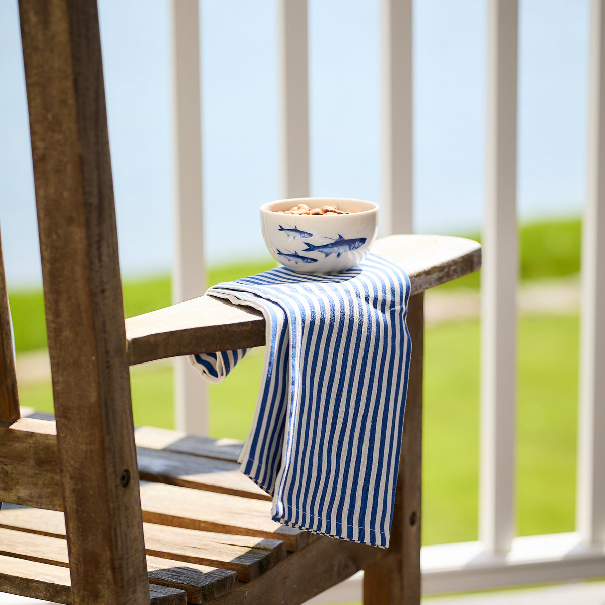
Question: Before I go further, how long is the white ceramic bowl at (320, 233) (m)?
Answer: 0.12

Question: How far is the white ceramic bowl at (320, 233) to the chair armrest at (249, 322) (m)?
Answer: 0.17

